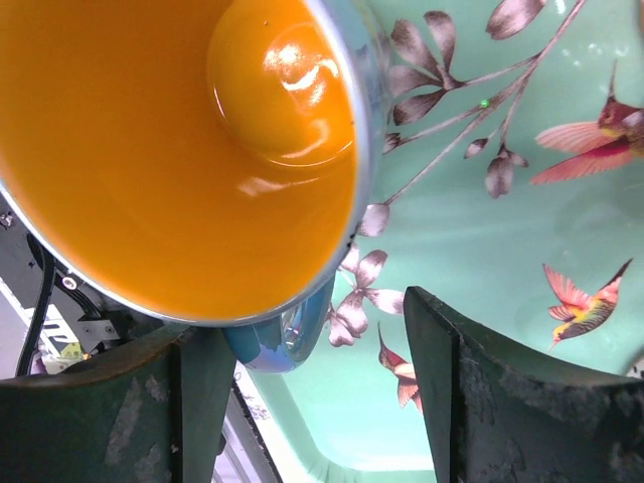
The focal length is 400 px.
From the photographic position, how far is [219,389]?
117 mm

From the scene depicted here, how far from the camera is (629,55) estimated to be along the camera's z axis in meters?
0.149

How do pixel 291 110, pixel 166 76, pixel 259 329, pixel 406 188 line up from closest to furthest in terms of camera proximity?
pixel 259 329, pixel 166 76, pixel 291 110, pixel 406 188

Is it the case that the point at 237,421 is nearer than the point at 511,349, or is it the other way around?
the point at 511,349

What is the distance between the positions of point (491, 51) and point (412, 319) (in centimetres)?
11.1

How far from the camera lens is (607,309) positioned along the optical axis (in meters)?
0.204

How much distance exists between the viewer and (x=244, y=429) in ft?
1.073

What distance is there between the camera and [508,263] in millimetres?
200

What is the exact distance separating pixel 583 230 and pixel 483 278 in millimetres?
51

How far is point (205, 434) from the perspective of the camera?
10.5 cm

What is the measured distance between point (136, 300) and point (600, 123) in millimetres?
185

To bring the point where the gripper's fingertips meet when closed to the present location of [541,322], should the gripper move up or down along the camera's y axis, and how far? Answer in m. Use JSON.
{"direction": "down", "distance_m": 0.023}

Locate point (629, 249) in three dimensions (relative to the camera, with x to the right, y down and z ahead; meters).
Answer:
(0.145, 0.002, 0.186)

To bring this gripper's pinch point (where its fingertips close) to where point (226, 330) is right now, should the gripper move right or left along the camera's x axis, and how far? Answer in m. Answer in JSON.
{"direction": "left", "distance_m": 0.026}

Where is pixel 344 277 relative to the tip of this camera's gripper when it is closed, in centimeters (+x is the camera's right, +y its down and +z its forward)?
(1.2, -0.2, 7.4)

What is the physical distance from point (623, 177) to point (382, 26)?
0.123 meters

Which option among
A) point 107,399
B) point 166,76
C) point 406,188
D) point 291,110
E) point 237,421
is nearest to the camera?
point 107,399

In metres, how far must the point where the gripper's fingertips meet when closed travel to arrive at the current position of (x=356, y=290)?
0.079

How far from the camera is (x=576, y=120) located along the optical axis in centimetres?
16.3

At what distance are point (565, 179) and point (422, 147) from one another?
0.065m

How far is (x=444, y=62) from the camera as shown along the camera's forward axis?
16.1 centimetres

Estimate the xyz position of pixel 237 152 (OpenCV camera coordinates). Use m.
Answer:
(-0.038, -0.040, 0.171)

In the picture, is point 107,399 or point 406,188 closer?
point 107,399

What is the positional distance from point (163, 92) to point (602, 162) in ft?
0.593

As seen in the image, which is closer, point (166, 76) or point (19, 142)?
point (19, 142)

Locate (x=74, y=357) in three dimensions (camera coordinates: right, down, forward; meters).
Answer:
(-0.196, 0.087, 0.304)

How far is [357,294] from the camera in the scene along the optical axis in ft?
0.746
